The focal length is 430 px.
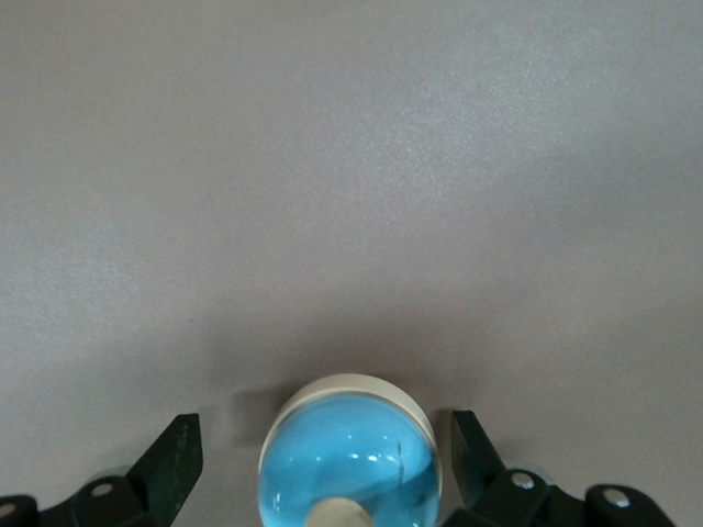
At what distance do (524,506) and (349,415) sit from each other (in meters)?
0.051

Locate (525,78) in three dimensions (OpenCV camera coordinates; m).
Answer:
(0.059, -0.064, 0.145)

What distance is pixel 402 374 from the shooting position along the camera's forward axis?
0.154 meters

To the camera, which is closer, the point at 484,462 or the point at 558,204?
the point at 484,462

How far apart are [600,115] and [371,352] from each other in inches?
4.50

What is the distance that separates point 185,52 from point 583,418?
19.4cm

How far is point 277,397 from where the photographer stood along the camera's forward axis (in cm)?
15.7

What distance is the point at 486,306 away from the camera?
151mm

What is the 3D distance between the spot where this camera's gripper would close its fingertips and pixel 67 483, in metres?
0.104

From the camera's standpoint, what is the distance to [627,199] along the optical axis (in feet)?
0.477

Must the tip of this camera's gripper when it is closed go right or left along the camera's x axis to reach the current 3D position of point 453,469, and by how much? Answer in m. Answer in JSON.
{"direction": "right", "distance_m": 0.045}

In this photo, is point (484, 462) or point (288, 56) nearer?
point (484, 462)

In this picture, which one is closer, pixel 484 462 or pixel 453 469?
pixel 484 462

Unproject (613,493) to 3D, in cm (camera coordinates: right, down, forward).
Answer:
(5.9, 5.2, 9.6)

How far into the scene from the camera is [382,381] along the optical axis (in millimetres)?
151

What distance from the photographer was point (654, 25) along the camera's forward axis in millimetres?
142

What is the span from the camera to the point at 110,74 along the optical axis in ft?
0.504

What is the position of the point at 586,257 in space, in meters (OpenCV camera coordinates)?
(0.081, -0.003, 0.147)

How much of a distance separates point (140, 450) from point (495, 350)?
13.9cm

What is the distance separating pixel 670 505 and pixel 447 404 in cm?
8.6

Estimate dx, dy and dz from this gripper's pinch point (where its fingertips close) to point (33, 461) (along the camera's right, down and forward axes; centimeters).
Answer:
(-11.4, 1.7, 0.1)

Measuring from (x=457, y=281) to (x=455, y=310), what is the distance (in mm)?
10

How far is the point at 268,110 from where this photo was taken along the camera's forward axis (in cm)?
15.1

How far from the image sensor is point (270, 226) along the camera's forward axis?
154mm

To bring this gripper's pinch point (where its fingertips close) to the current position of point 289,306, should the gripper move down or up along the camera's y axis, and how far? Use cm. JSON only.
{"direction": "up", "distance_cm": 4.5}
